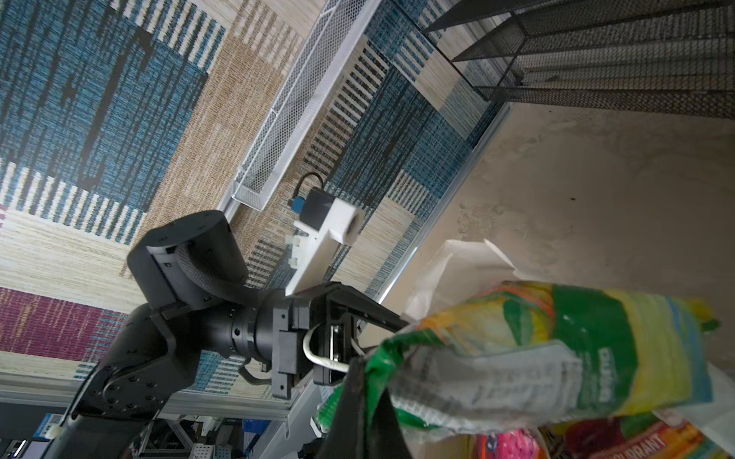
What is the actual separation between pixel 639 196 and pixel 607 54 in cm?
24.6

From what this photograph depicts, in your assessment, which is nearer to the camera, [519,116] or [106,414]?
[106,414]

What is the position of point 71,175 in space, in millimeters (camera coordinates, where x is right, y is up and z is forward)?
(-463, 76, 409)

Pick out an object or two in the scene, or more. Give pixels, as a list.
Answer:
- white cord handle (309, 351)

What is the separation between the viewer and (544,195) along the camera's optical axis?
1.375 ft

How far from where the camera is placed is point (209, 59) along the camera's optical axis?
0.41m

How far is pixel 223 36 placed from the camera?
0.41 metres

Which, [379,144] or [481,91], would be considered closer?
[481,91]

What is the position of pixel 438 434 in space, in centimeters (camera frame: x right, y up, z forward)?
(3.2, -8.3, 11.1)

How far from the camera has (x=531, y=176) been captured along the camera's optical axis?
451mm

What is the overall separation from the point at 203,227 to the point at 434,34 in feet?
1.79

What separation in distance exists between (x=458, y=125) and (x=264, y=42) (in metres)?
0.43

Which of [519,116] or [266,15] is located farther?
[519,116]

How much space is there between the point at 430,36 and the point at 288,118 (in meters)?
0.33

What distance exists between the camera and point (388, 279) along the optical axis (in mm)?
675

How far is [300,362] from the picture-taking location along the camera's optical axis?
0.18 m

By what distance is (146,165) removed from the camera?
43.8 cm

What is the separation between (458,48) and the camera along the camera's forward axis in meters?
0.54
